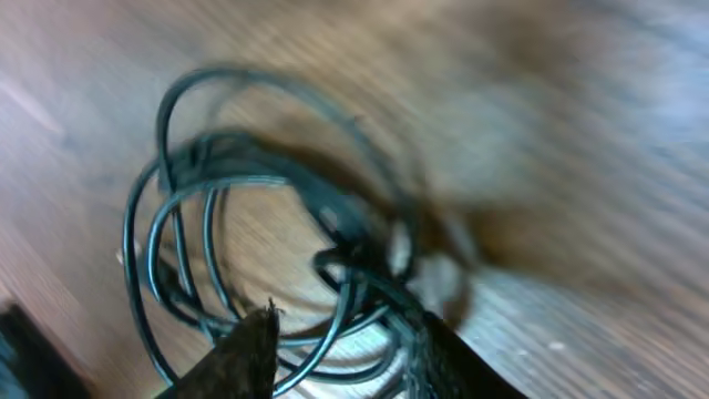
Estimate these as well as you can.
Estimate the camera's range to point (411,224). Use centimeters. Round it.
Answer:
12 centimeters
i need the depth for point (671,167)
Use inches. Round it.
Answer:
3 inches
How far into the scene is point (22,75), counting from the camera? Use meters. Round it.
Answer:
0.21 meters
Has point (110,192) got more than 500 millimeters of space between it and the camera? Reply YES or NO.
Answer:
NO
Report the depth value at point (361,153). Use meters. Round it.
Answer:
0.12 meters
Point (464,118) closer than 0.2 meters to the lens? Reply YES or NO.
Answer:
YES
